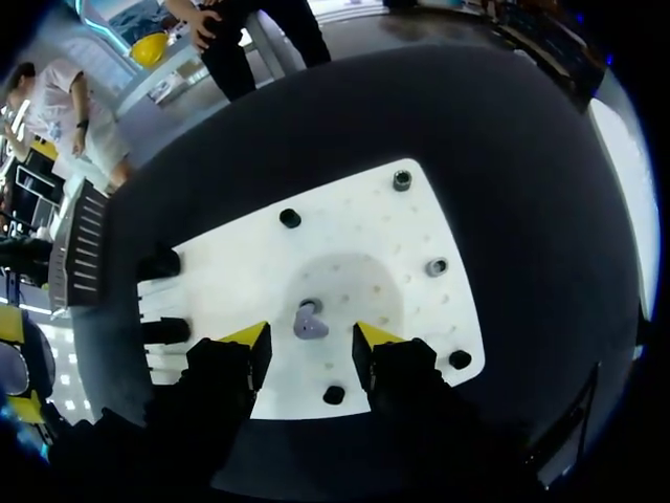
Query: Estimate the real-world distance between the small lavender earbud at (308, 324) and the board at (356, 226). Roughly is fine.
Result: Around 69mm.
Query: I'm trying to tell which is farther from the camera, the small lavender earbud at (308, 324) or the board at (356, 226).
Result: The board.
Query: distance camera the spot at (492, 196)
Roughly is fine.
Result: Around 127mm.
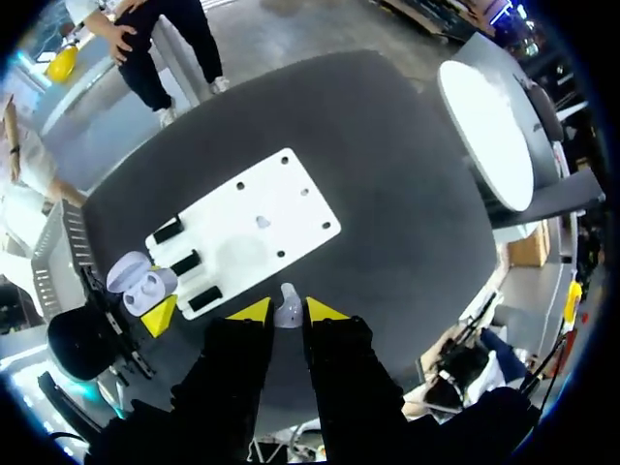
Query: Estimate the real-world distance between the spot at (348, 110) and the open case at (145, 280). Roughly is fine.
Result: Around 397mm.
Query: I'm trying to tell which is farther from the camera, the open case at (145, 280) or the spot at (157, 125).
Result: The spot at (157, 125).
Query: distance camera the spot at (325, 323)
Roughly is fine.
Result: Around 85mm.
